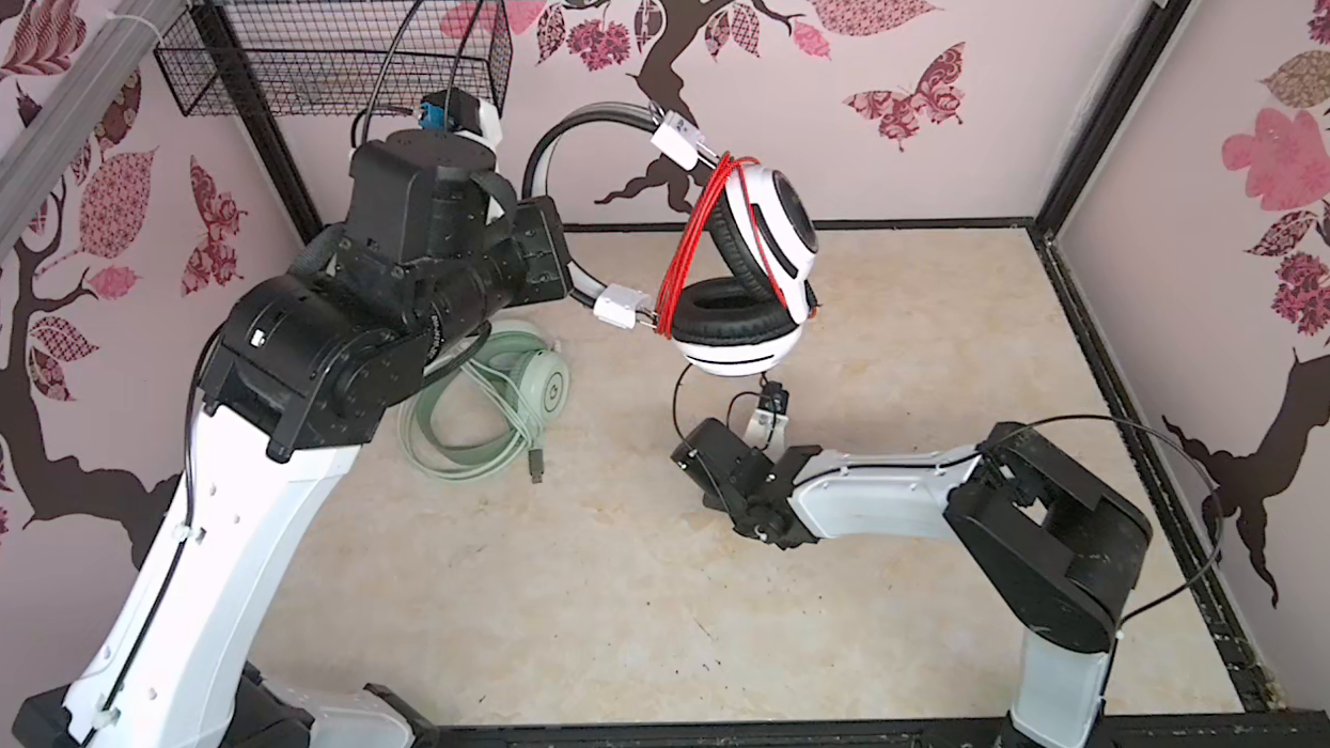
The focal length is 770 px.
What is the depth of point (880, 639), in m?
0.85
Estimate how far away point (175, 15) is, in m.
0.86
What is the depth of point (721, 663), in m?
0.83
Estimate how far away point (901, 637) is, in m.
0.85
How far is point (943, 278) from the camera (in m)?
1.16
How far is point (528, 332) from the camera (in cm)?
101.7
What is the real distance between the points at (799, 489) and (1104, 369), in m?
0.71
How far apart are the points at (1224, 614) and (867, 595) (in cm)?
43.0
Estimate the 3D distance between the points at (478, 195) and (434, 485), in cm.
64.5
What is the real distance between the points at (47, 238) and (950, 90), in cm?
109.9
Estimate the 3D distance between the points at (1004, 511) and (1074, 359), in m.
0.68
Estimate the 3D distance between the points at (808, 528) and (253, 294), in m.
0.49
